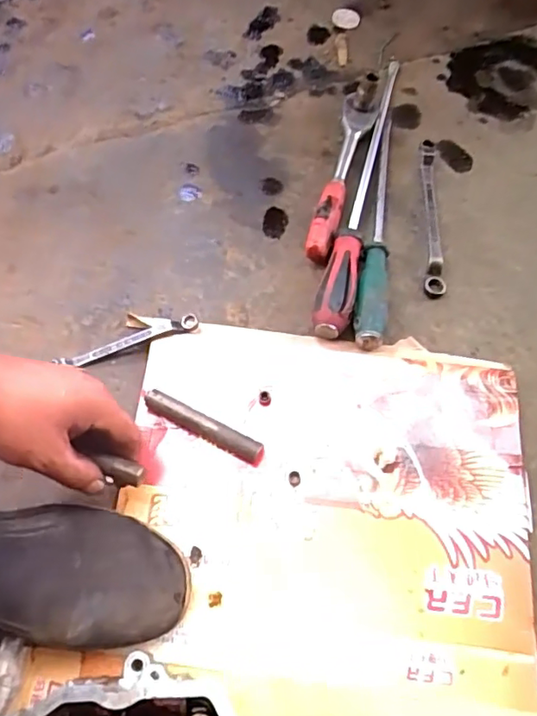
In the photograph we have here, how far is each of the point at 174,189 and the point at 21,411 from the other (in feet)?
1.13

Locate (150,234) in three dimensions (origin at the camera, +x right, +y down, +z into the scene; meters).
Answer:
(-0.123, -0.130, 0.591)

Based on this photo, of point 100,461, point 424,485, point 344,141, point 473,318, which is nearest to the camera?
point 100,461

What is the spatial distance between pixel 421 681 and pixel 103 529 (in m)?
0.26

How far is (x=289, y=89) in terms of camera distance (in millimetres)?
724

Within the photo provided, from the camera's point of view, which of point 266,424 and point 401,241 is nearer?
point 266,424

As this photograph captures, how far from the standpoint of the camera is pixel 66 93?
0.71 m

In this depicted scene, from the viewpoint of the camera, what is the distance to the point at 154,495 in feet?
1.56

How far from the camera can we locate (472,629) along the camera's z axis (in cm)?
42.3

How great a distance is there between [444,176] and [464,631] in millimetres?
460

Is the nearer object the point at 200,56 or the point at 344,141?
the point at 344,141

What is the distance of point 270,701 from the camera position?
409 millimetres

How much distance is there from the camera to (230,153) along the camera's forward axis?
643mm

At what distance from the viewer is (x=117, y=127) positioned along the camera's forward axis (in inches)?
26.72

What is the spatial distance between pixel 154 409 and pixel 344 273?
0.720ft

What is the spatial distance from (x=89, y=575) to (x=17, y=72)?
2.095ft

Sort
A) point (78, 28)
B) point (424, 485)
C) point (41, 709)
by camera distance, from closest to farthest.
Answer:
point (41, 709)
point (424, 485)
point (78, 28)

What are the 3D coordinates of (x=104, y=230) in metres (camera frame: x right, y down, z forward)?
(-0.171, -0.133, 0.591)

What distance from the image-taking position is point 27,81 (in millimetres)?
706

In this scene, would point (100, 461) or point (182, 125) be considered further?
point (182, 125)

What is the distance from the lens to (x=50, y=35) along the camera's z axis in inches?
28.91

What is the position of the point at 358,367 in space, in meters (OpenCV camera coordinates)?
(0.083, 0.009, 0.519)

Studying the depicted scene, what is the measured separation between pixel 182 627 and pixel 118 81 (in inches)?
25.75
